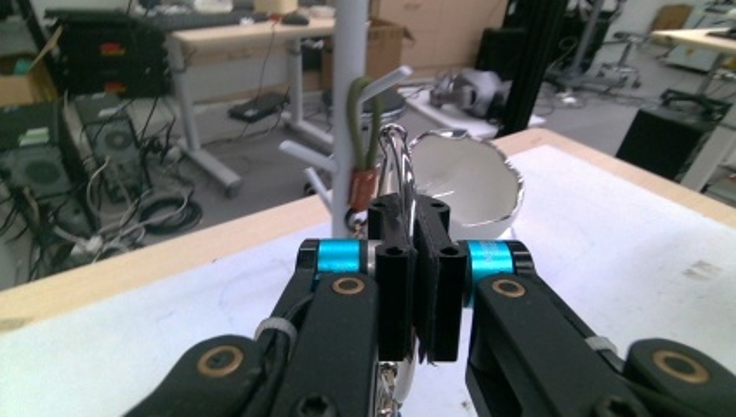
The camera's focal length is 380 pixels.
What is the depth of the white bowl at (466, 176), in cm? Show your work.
Actual size: about 12.5 cm
Edge pixels: (432, 132), (504, 231)
Apparent size = sqrt((504 - 432)^2 + (231 - 132)^2) = 122 px
Distance = focal length * actual size / apparent size = 380 * 12.5 / 122 = 38.9 cm
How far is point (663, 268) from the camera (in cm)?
42.6
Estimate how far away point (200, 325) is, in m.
0.32
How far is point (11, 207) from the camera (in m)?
1.43
